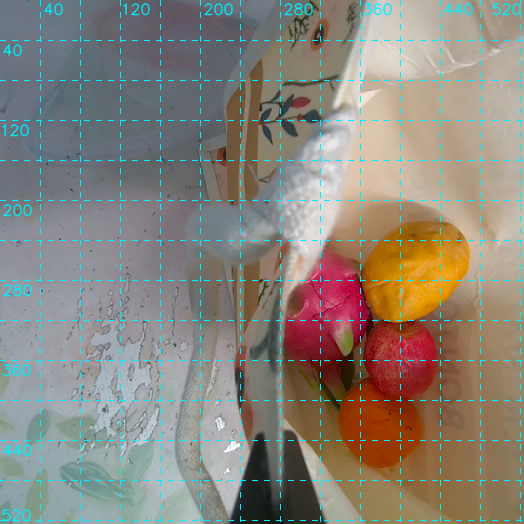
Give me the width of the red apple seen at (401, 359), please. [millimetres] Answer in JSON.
{"value_mm": 57}

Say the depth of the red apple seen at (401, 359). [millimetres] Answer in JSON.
{"value_mm": 247}

